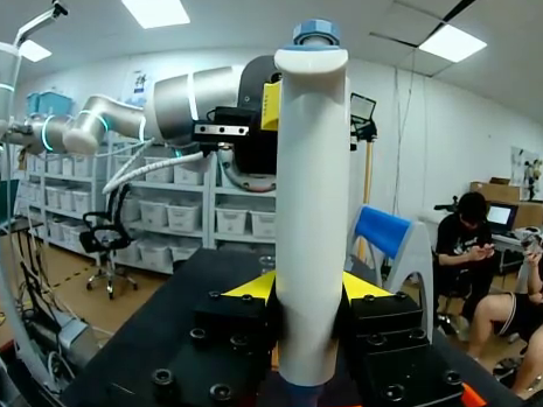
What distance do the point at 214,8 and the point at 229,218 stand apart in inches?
79.42

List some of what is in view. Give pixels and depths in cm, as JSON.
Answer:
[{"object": "tilted white plastic pipette", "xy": [312, 146], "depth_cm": 7.7}]

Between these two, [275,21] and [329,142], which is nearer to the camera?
[329,142]

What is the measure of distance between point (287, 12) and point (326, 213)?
248.1 centimetres

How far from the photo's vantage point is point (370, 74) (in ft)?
8.348

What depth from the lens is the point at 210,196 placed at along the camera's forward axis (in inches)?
85.73

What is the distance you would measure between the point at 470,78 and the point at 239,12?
3.070m

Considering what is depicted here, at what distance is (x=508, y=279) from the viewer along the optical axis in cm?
183.9

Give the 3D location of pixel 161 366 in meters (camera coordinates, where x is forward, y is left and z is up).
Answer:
(0.329, 0.202, -0.284)

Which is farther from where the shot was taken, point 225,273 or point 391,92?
point 391,92

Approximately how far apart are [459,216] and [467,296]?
61.2cm

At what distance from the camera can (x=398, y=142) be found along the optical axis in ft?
8.531

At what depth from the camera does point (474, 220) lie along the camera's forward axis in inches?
46.35

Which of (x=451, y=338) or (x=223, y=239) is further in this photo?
(x=223, y=239)

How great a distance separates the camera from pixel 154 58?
2.548 metres

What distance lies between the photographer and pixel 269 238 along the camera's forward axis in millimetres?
2189

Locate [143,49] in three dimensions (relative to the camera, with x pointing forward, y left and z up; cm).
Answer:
(247.2, 180.2, 194.3)

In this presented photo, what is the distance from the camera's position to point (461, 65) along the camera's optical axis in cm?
198.9
